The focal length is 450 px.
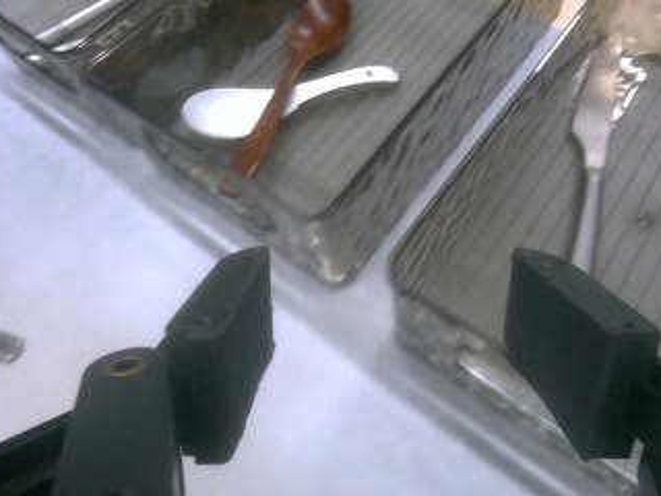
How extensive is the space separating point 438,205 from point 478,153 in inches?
1.16

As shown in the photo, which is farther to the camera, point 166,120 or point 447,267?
point 166,120

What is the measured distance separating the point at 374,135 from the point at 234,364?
0.733 feet

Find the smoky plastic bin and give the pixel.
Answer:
(490, 197)

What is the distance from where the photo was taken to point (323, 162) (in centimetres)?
27.1

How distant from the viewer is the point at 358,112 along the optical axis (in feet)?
0.94

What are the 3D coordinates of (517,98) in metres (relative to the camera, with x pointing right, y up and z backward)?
(0.078, 0.062, -0.183)

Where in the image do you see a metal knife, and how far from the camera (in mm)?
(585, 156), 248 mm

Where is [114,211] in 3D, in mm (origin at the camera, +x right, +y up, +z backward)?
(-130, 22, -277)

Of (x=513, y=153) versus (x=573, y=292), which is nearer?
(x=573, y=292)

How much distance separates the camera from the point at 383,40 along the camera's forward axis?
0.31 meters

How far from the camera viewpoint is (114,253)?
0.26 m

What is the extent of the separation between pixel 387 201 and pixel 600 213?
119mm

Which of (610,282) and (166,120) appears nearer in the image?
(610,282)

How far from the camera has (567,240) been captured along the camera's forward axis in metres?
0.23

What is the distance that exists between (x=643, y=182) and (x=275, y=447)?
23.7 centimetres

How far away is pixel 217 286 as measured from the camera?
0.277ft

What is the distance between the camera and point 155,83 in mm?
280

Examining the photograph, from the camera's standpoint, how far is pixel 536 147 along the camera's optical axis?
0.26m
